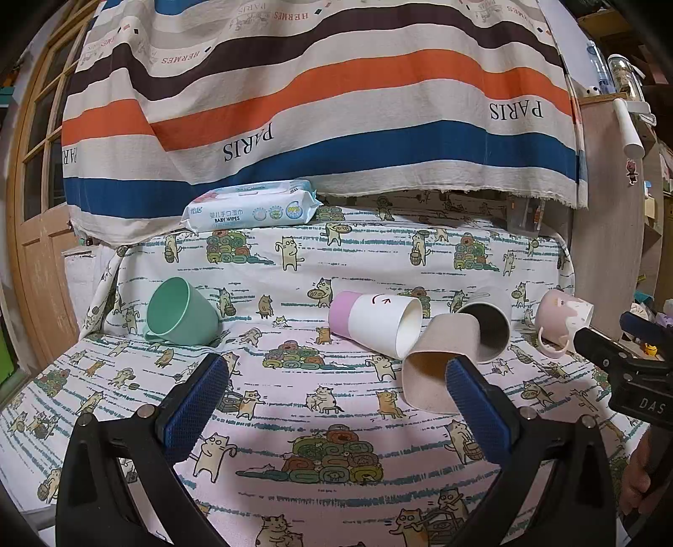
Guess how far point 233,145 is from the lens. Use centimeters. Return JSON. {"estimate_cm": 40.0}
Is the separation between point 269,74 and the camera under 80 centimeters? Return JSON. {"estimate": true}
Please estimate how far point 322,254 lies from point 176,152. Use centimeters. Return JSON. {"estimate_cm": 32.2}
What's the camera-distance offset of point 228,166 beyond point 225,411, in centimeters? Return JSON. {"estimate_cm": 20.9}
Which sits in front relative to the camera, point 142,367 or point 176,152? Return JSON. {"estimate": "point 142,367"}
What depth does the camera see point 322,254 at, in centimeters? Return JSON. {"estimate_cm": 37.2}
